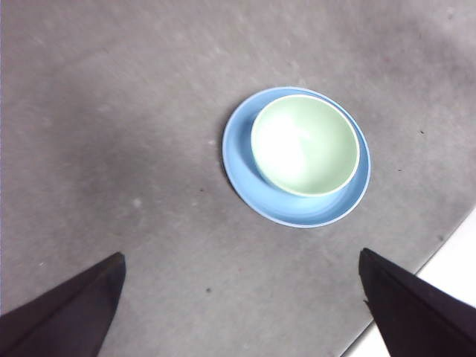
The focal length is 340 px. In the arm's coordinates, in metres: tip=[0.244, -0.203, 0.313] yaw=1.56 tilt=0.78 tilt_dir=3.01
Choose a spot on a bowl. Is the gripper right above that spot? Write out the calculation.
Bowl: pixel (305, 145)
Where the gripper would land: (214, 305)
Error right in the image ≈ 0.121 m
Error up in the image ≈ 0.210 m
Image right, in the arm's axes = (cos(yaw), sin(yaw)) = (cos(1.56), sin(1.56)) = (0.011, 1.000)
Image up, in the arm's axes = (-sin(yaw), cos(yaw)) = (-1.000, 0.011)
Move = error right * image right + error up * image up = 0.121 * (0.011, 1.000) + 0.210 * (-1.000, 0.011) = (-0.209, 0.123) m
New position = tip + move = (0.244, -0.203) + (-0.209, 0.123) = (0.035, -0.080) m
Length of the move = sqrt((-0.209)^2 + 0.123^2) = 0.243 m
Lined up (within 0.02 m)? 0.243 >= 0.02, so no
